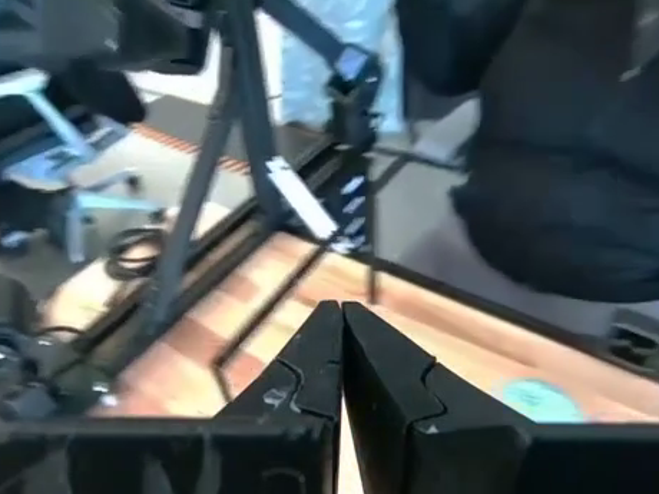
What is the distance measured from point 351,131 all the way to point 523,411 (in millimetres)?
575

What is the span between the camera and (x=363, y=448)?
86 millimetres

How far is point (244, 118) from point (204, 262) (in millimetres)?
198

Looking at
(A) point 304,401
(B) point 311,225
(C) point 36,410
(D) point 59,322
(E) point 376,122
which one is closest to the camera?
(A) point 304,401

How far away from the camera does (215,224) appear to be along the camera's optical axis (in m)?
0.668

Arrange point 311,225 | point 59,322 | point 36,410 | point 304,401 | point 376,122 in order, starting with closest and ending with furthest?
point 304,401
point 36,410
point 59,322
point 311,225
point 376,122

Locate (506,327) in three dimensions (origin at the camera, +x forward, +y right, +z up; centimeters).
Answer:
(50.7, 18.8, -8.6)

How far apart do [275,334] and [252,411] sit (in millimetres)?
477

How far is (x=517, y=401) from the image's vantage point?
352mm

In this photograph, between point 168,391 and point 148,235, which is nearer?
point 168,391

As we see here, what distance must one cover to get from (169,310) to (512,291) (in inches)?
16.09

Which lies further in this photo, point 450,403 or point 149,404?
point 149,404

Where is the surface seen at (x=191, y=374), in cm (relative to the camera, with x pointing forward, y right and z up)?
(49.6, -15.2, -13.9)

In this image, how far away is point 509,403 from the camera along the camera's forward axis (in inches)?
13.83

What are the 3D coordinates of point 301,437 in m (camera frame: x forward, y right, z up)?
(0.035, -0.002, -0.015)

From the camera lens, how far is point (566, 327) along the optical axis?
50.6 cm

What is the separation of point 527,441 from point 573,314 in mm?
550

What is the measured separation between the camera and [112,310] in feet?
1.787

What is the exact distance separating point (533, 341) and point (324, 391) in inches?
19.03

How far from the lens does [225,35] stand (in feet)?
1.565

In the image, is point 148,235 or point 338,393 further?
point 148,235

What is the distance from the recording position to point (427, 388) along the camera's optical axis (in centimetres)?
6.7

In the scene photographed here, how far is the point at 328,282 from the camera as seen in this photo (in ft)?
1.914
